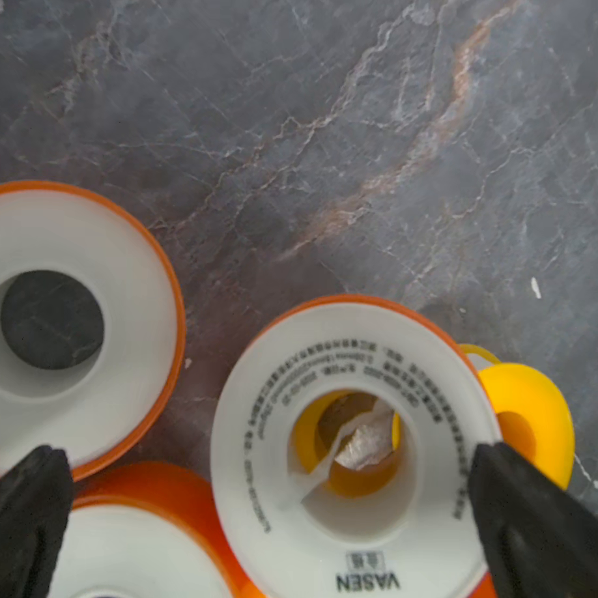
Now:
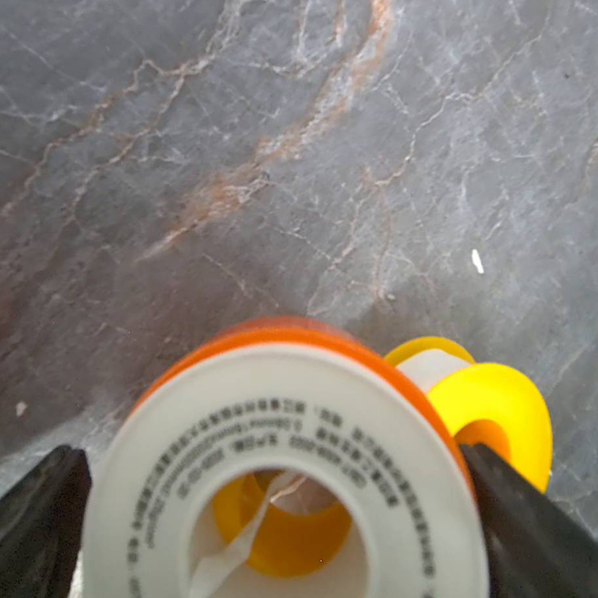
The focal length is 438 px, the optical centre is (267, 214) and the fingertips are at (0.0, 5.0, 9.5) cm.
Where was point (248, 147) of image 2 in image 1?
[356, 183]
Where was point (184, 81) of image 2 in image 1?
[314, 132]
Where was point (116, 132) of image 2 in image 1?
[266, 167]
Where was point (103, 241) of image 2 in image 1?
[252, 245]
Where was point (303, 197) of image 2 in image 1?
[396, 224]
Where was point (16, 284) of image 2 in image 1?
[193, 270]
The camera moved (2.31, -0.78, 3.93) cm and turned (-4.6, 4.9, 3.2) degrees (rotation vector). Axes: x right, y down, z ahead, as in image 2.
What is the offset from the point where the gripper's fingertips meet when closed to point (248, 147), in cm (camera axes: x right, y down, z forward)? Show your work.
Match in image 1: (356, 183)
Lens distortion: small
Without the rotation = (356, 183) rotated by (4.6, -4.9, -3.2) degrees = (315, 144)
Disparity in x = 315 - 248 = 67 px
Pixels from centre = 315 - 267 = 48 px
Depth = (focal length · move right - pixels from centre · move ahead) / disparity = (438 · 2.31 - 48 · 3.93) / 67 = (1011.78 - 188.64) / 67 = 823.14 / 67 = 12.3 cm
Right of the camera = (x - centre x) · depth / focal length = (248 - 267) · 12.3 / 438 = -0.5 cm
Down from the camera = (y - centre y) · depth / focal length = (147 - 214) · 12.3 / 438 = -1.9 cm
From the fingertips = (right, down, depth) - fingertips = (-0.5, -1.9, 12.3) - (0.0, 5.0, 9.5) = (-0.5, -6.9, 2.8) cm
Between the fingers? no
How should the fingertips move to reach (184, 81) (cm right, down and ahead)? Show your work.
Match in image 1: (314, 132)
Lens distortion: small
Without the rotation = (314, 132) rotated by (4.6, -4.9, -3.2) degrees = (271, 94)
Disparity in x = 271 - 184 = 87 px
Pixels from centre = 271 - 267 = 4 px
Depth = (focal length · move right - pixels from centre · move ahead) / disparity = (438 · 2.31 - 4 · 3.93) / 87 = (1011.78 - 15.72) / 87 = 996.06 / 87 = 11.4 cm
Right of the camera ≈ -2.2 cm
Down from the camera ≈ -3.2 cm
From the fingertips = (right, down, depth) - fingertips = (-2.2, -3.2, 11.4) - (0.0, 5.0, 9.5) = (-2.2, -8.2, 1.9) cm
Between the fingers? no
